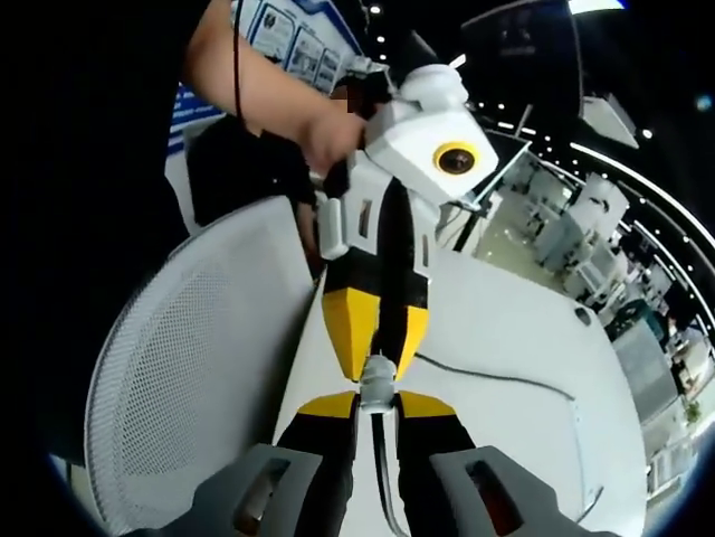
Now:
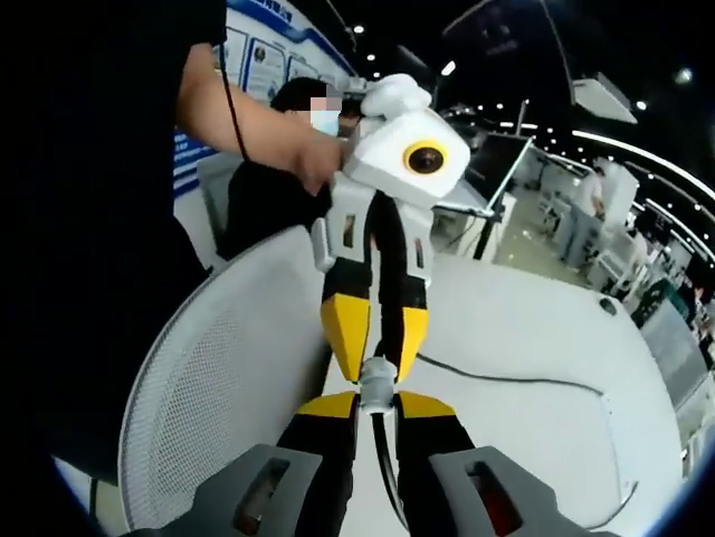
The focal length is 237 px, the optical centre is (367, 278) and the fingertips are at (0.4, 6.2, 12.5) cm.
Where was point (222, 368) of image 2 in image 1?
[190, 338]
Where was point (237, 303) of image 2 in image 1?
[210, 271]
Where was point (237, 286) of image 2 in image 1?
[211, 253]
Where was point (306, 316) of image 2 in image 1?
[281, 291]
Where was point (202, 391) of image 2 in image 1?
[169, 360]
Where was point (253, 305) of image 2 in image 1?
[226, 275]
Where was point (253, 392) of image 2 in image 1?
[221, 367]
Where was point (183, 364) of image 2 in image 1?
[152, 329]
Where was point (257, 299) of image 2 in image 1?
[231, 268]
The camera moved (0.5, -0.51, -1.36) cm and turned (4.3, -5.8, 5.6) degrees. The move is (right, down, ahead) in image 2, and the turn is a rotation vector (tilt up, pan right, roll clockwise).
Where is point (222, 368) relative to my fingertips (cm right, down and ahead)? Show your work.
Same point in image 1: (190, 338)
Lens distortion: too large to triangulate
Depth by eye: about 20.6 cm
Right of the camera: about -15.5 cm
Down from the camera: about 9.7 cm
From the fingertips = (right, down, depth) - fingertips = (-15.5, 9.7, 20.6) - (0.4, 6.2, 12.5) = (-15.9, 3.5, 8.1) cm
Is that point where the fingertips would close? no
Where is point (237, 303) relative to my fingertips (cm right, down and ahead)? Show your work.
Same point in image 1: (210, 271)
Lens distortion: too large to triangulate
Depth by eye: about 24.2 cm
Right of the camera: about -15.0 cm
Down from the camera: about 2.9 cm
From the fingertips = (right, down, depth) - fingertips = (-15.0, 2.9, 24.2) - (0.4, 6.2, 12.5) = (-15.4, -3.3, 11.7) cm
Is that point where the fingertips would close? no
